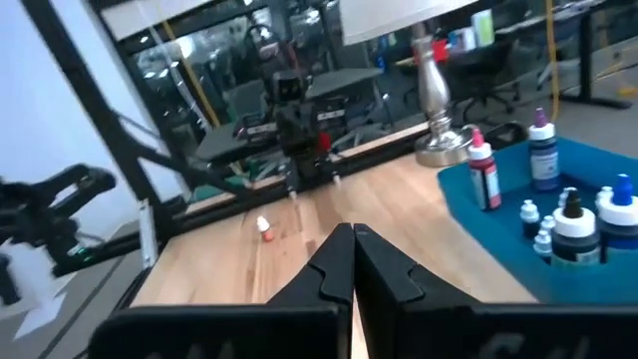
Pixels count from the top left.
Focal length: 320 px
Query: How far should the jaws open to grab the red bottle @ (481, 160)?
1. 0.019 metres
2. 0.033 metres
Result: 2. 0.033 metres
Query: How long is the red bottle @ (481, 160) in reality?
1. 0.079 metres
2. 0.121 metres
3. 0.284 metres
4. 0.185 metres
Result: 2. 0.121 metres
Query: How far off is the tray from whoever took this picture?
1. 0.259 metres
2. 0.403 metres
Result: 1. 0.259 metres
